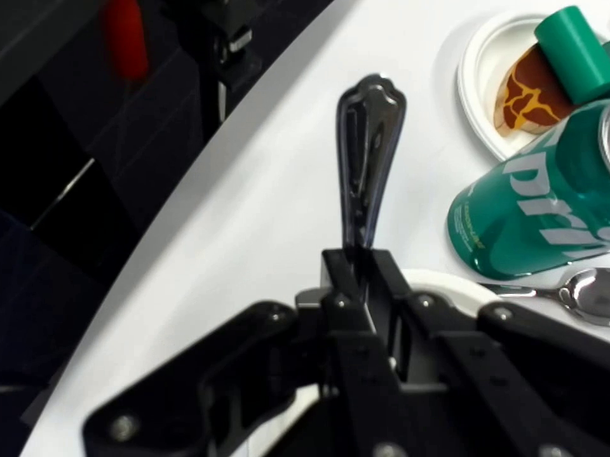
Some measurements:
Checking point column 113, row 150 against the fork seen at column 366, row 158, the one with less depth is the fork seen at column 366, row 158.
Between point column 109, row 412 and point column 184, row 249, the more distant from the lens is point column 184, row 249.
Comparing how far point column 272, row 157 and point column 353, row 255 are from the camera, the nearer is point column 353, row 255.
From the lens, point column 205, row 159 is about 29.8 cm away.
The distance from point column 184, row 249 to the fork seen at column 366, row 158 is 15.8 cm.
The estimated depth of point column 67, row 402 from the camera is 24.2 cm.
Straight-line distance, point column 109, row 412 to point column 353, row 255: 10.3 cm.
